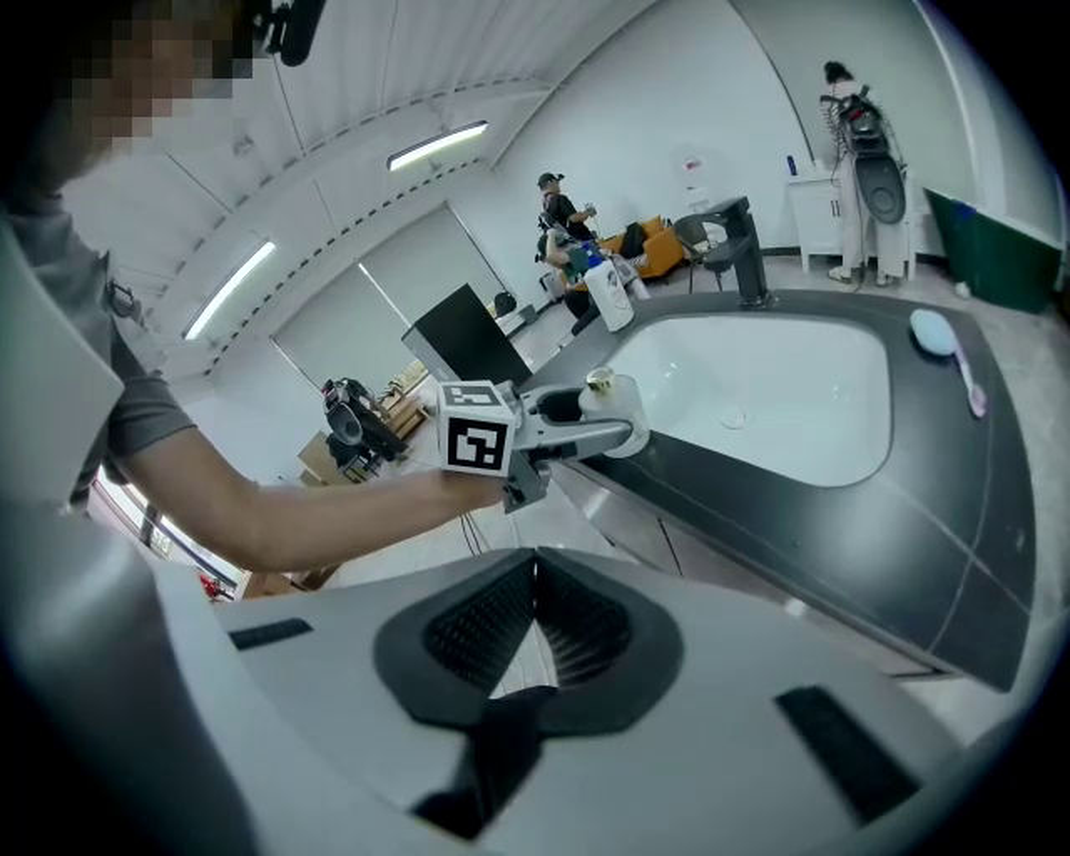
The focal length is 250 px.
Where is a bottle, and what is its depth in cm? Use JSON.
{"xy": [611, 397], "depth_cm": 25.4}
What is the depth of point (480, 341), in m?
1.18
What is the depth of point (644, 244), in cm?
215.5
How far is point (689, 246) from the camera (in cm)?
155.2
